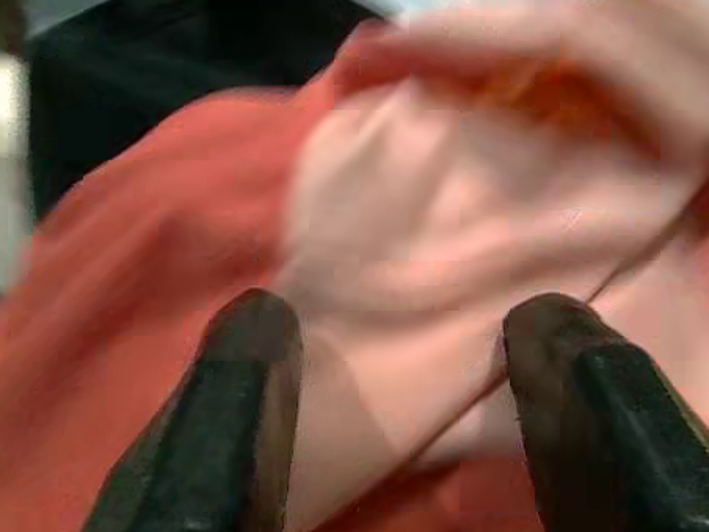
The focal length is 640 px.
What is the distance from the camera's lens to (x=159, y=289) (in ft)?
0.390

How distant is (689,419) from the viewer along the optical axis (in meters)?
0.065

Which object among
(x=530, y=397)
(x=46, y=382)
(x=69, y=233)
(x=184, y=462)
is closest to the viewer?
(x=184, y=462)

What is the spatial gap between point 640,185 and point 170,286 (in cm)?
9.5

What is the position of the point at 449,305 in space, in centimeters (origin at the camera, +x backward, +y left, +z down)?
(-11.4, -1.7, 0.7)

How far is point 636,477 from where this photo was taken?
60 mm

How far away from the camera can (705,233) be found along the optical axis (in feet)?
0.437

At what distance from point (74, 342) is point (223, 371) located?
5.5cm

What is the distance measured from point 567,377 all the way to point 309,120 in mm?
91

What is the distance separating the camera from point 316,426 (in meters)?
0.101

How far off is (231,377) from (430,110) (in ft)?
0.281

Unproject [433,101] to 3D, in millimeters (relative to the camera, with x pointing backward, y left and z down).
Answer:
(-137, -17, -35)

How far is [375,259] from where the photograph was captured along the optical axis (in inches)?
4.59

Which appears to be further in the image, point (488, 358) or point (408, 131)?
point (408, 131)

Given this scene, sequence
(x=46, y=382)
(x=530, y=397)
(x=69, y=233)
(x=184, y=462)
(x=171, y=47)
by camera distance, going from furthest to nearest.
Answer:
(x=171, y=47), (x=69, y=233), (x=46, y=382), (x=530, y=397), (x=184, y=462)

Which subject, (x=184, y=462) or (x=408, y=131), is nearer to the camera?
(x=184, y=462)

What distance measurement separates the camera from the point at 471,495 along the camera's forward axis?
103 mm

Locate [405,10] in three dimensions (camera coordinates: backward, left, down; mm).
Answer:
(-277, -22, -111)

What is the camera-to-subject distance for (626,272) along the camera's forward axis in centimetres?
12.5

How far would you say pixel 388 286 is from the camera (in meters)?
0.114

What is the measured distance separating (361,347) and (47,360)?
0.055 metres

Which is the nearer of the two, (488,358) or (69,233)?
(488,358)
